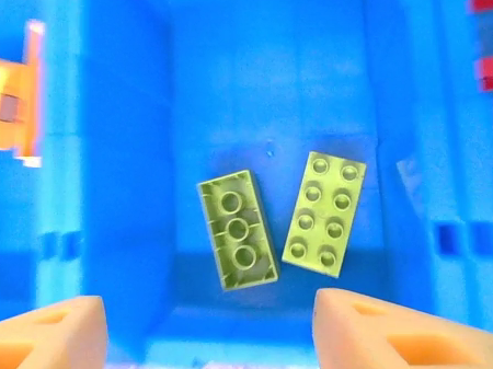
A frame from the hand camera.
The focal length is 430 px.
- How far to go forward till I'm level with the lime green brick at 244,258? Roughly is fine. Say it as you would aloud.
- Thirteen centimetres.
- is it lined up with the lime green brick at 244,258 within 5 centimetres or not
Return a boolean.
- False
